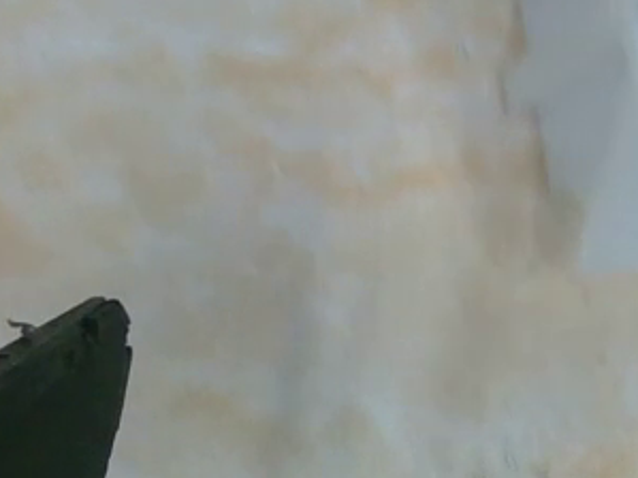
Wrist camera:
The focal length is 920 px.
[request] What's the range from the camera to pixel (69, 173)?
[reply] Around 24.6 cm.
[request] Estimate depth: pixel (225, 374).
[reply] It's roughly 24.7 cm from the lens.
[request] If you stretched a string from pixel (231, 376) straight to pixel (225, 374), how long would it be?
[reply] It comes to 0.2 cm.
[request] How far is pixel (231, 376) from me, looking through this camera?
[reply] 24.7 cm or so.
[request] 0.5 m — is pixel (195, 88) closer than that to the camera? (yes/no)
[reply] Yes.
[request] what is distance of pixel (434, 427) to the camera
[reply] Depth: 25.4 cm.
